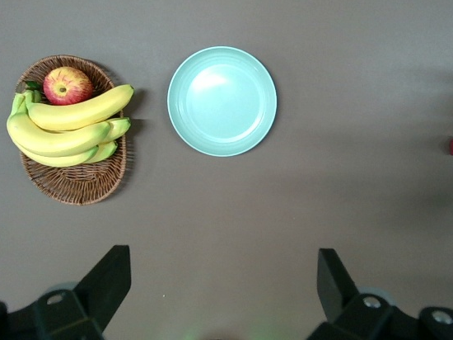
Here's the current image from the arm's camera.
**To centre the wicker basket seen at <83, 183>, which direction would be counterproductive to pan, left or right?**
right

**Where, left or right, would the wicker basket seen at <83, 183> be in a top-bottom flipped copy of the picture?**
left

